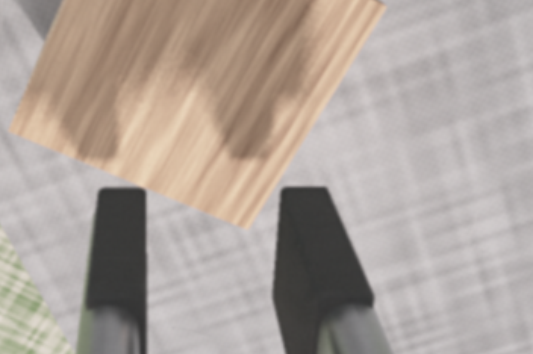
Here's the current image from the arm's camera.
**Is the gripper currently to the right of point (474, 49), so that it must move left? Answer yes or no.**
No

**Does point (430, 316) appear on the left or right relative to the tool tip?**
To reach point (430, 316), the hand has to go right.

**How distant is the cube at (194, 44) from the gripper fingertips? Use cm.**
Measured at the fingertips, my distance to the cube at (194, 44) is 4 cm.

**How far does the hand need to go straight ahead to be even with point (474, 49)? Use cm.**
In the gripper's forward direction, the gap from the tips to point (474, 49) measures 8 cm.

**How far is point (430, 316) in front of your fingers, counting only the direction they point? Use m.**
Looking down the gripper's axis, the fingertips are behind point (430, 316) by 0.08 m.

